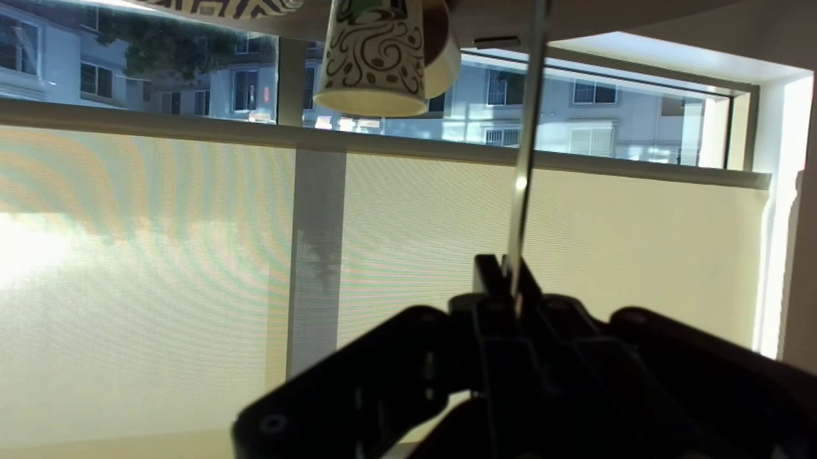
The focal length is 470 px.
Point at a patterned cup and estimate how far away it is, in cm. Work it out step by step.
Pixel: (373, 75)
Opposite edges: (324, 58), (424, 58)
Apparent span = 424 − 324 = 100 px
Actual span ≈ 7.1 cm
Distance from the camera = focal length × actual span / apparent span = 470 × 7.1 / 100 = 33.4 cm
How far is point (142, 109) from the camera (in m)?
0.85
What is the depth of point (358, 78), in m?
0.32
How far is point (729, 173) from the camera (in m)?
1.12
